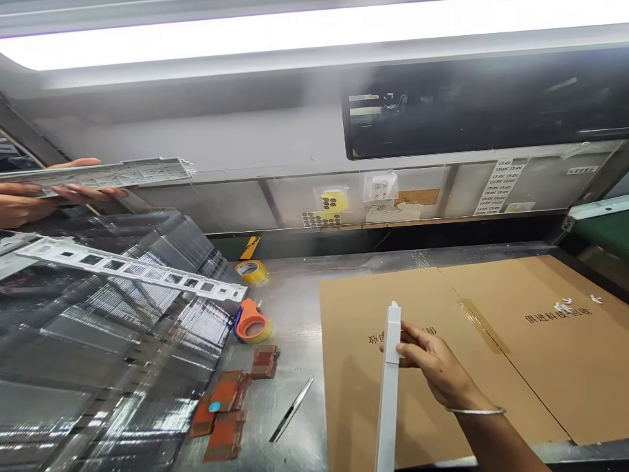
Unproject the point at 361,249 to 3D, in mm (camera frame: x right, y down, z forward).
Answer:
(341, 122, 1524)

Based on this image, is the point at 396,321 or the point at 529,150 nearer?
the point at 396,321

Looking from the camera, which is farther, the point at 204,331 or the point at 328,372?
the point at 204,331

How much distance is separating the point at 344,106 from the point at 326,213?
0.390 metres

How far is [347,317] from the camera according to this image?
67.3 cm

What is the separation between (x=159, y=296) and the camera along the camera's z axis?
508 mm

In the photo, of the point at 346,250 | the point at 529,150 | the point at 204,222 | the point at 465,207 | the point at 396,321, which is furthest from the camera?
the point at 346,250

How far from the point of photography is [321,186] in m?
0.661

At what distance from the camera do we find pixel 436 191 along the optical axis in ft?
2.200

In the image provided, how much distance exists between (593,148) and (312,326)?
105.4 cm

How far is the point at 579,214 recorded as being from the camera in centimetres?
59.1

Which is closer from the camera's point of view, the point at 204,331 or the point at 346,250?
the point at 204,331

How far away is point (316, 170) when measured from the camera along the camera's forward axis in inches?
24.92

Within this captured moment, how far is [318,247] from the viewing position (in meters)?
1.844

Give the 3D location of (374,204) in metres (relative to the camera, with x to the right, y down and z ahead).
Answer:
(0.205, -0.139, 0.709)

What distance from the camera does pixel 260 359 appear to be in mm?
588

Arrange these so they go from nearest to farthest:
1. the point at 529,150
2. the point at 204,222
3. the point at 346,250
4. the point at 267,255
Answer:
1. the point at 529,150
2. the point at 204,222
3. the point at 346,250
4. the point at 267,255

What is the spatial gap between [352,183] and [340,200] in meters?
0.077

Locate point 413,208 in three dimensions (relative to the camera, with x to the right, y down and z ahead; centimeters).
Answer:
(33.9, -12.8, 70.6)

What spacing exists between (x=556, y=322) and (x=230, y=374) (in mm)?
895

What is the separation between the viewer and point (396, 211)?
2.371ft

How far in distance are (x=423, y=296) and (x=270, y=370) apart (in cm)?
50.9

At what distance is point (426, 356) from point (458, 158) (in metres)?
0.627
